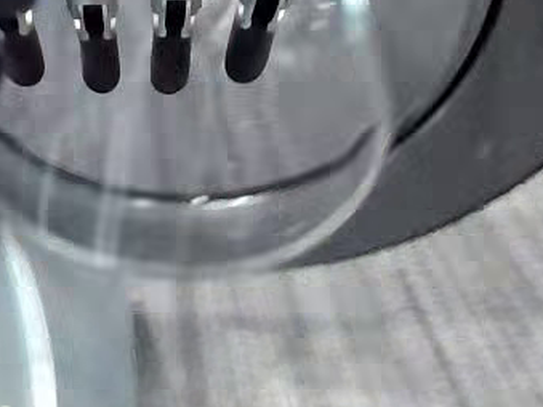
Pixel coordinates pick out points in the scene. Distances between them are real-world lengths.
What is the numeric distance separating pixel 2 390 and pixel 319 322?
32.3 centimetres

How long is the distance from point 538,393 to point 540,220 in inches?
6.91

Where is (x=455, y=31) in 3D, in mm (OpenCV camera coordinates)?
(83, -80, 254)

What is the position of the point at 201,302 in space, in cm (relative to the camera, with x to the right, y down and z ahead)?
(-8.4, 11.8, 59.8)

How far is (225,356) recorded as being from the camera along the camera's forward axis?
550 millimetres

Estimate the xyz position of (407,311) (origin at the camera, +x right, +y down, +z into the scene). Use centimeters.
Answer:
(12.9, 10.6, 53.8)

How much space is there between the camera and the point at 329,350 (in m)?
0.531

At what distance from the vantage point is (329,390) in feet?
1.665

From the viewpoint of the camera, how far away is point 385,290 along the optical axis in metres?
0.557

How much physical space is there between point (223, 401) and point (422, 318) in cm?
21.2

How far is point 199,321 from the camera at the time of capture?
0.583 metres

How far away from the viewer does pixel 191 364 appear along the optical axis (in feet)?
1.813

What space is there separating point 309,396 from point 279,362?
0.044 m

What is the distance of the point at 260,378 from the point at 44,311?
0.773 ft

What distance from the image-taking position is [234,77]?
18.0cm

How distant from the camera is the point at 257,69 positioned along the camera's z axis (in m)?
0.175

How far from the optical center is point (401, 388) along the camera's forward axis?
496 mm
